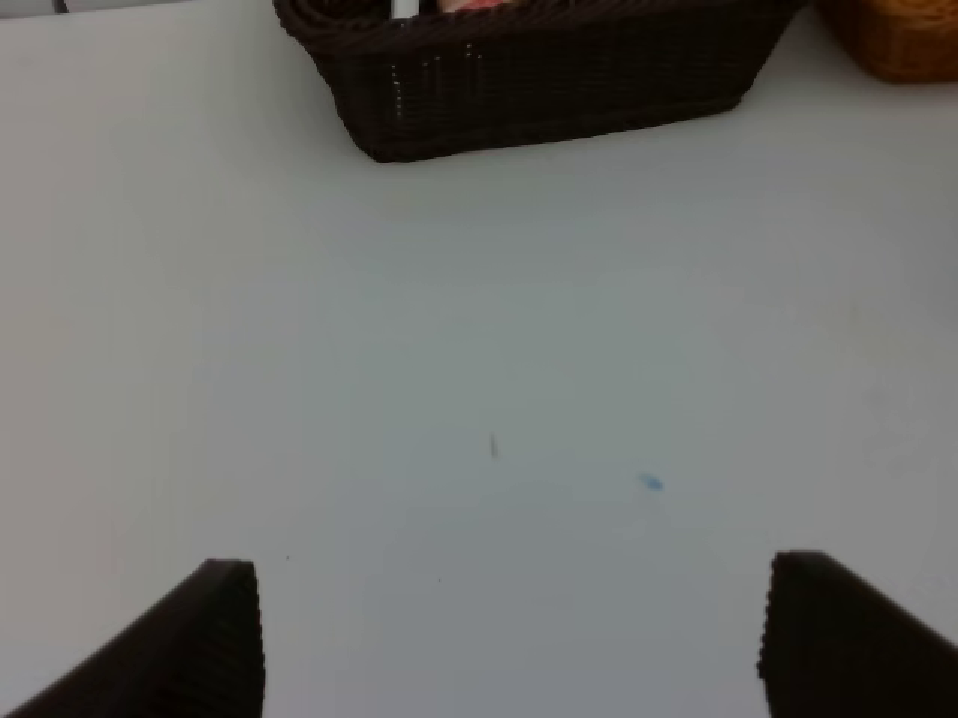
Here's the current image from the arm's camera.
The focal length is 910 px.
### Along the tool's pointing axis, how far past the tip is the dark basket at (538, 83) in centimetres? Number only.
41.5

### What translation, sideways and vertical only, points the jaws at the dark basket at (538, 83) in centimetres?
right 2.7 / up 2.2

